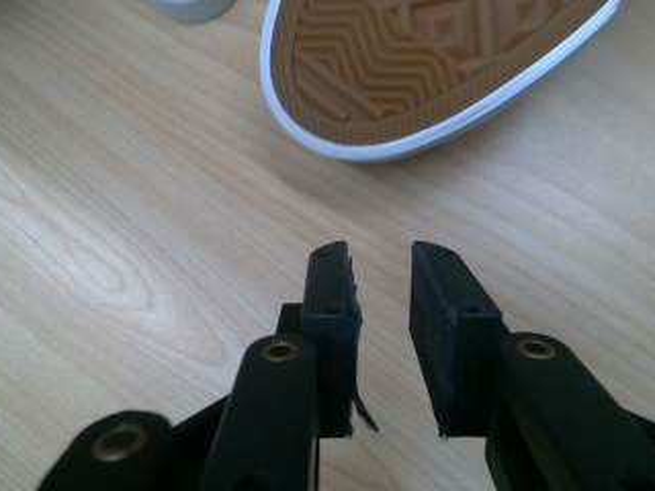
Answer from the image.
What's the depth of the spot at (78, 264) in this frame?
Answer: Approx. 18.1 cm.
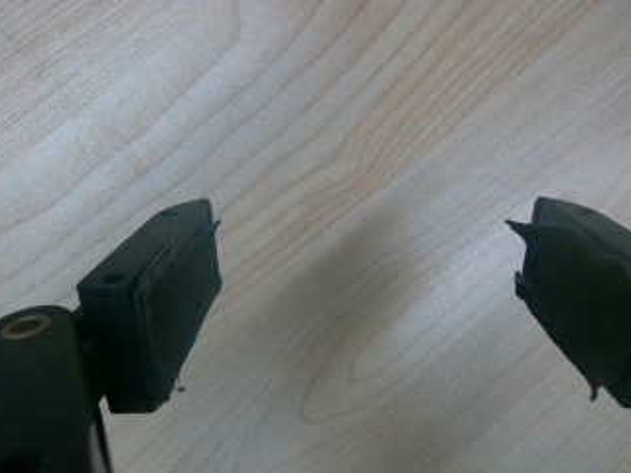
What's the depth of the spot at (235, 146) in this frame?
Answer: Approx. 15.2 cm.
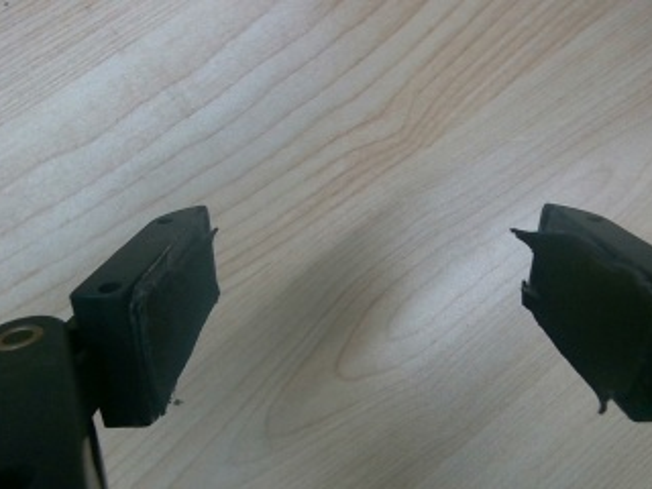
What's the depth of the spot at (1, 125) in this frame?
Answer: Approx. 14.7 cm.
